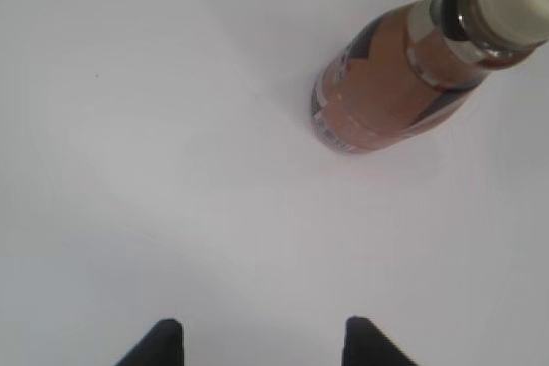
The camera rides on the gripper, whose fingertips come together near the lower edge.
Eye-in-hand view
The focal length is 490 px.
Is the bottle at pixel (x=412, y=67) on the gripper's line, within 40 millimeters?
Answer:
No
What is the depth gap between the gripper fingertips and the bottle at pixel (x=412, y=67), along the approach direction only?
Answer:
9.8 centimeters
